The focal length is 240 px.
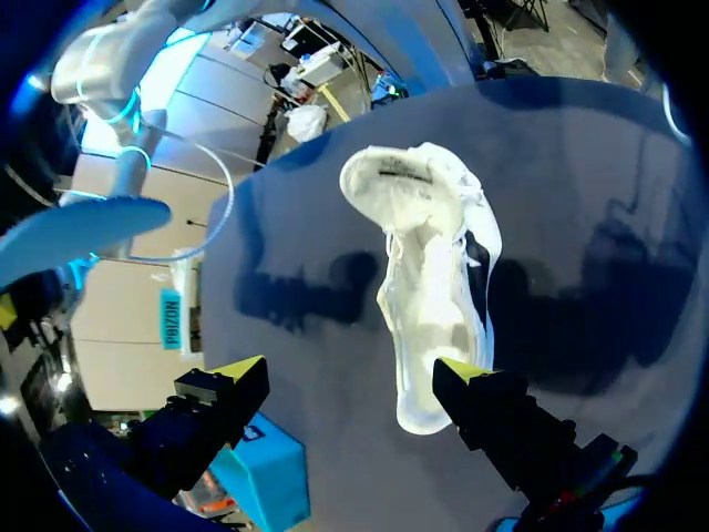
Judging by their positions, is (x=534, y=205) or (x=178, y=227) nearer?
(x=534, y=205)

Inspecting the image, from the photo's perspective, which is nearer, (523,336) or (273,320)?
(523,336)

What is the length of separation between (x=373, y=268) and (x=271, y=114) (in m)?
2.61

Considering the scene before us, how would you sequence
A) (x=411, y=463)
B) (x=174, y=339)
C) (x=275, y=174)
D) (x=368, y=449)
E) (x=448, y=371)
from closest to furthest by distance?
(x=448, y=371) < (x=411, y=463) < (x=368, y=449) < (x=275, y=174) < (x=174, y=339)

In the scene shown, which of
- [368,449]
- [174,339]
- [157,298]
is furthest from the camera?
[157,298]

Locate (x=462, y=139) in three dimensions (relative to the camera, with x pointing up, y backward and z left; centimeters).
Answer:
(17.3, -24.7, -14.4)

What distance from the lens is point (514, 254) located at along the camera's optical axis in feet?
0.68

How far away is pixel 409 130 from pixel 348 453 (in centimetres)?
53.1

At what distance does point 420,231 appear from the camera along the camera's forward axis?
0.599 ft

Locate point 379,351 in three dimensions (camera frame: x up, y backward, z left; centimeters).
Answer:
(-10.8, -30.2, -3.6)

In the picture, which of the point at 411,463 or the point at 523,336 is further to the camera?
the point at 411,463

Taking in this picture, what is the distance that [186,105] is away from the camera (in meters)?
1.31

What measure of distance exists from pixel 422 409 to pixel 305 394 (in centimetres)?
29.5

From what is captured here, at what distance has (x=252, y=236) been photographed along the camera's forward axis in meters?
0.55

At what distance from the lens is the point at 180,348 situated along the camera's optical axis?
1290 millimetres

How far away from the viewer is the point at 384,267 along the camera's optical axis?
1.013 feet

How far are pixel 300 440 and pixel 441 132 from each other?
1.975 ft

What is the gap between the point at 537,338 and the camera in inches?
7.15

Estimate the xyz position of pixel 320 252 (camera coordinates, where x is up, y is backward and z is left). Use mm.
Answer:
(32, -387, 53)

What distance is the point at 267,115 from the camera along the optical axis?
6.709ft

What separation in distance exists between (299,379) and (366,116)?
493mm

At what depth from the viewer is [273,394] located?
449mm

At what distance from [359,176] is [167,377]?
269.1 cm
